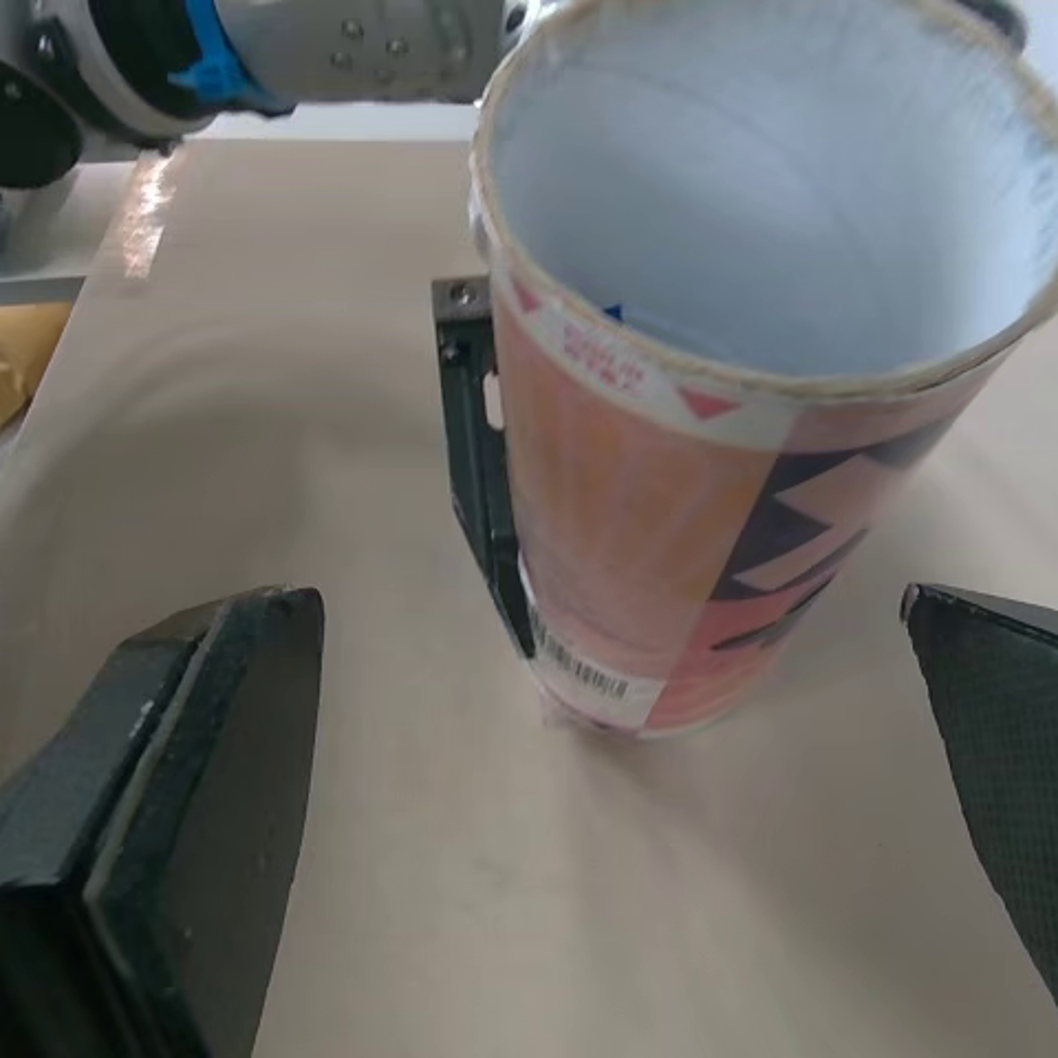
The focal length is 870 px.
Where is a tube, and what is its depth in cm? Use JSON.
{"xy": [748, 397], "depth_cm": 9.3}
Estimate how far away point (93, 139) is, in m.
0.266
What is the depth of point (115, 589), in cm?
23.4
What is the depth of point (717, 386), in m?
0.093
